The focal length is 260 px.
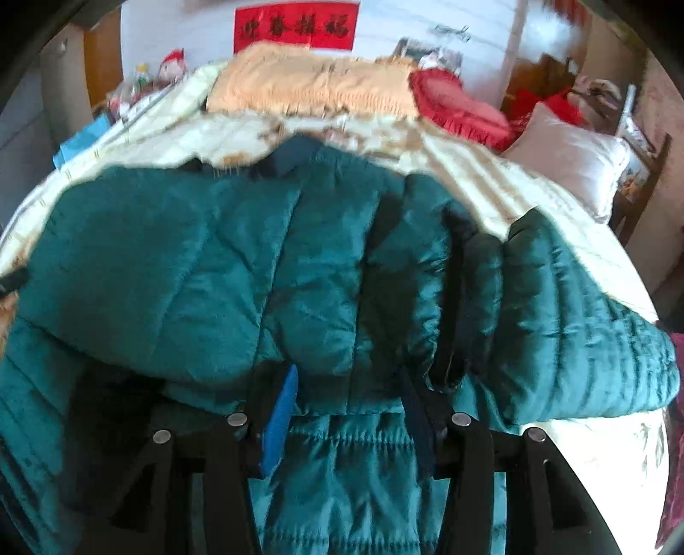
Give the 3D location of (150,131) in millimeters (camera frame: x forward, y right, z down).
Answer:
(488, -566, -504)

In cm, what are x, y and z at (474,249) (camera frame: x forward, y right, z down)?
(15.3, 8.4, -3.5)

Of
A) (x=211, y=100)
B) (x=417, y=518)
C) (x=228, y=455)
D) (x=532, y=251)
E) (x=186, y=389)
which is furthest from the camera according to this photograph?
(x=211, y=100)

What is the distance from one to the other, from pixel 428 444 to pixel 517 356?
0.085 metres

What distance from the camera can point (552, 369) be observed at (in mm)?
114

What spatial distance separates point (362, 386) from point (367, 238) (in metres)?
0.078

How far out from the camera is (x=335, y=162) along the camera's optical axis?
0.201 metres

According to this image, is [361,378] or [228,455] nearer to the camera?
[228,455]

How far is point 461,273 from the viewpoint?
0.409 feet

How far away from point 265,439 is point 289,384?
35mm

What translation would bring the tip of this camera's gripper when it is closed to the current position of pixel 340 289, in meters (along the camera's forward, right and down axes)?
(0.003, -0.003, -0.043)

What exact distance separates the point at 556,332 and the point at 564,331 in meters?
0.010

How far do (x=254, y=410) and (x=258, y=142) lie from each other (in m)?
0.397

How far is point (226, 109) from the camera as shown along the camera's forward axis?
23.02 inches

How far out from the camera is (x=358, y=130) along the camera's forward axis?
395mm

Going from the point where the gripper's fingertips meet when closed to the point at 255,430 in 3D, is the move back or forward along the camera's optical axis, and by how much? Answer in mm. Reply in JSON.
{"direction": "back", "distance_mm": 58}

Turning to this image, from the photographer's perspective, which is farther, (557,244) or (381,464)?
(557,244)

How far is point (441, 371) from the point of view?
0.108 m

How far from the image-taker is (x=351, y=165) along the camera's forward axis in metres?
0.202

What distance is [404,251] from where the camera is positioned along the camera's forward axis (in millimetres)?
133

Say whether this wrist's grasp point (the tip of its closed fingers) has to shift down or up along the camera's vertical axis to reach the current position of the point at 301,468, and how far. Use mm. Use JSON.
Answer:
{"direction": "down", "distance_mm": 38}

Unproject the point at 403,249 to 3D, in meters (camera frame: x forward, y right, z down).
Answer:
(0.133, 0.031, -0.028)

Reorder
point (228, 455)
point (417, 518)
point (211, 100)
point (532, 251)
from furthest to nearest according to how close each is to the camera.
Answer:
point (211, 100) > point (532, 251) > point (417, 518) > point (228, 455)

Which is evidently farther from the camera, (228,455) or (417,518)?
(417,518)

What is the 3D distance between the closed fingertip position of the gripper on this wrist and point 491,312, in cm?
8.8

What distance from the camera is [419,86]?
2.062 ft

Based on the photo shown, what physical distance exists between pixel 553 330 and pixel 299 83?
84.8 centimetres
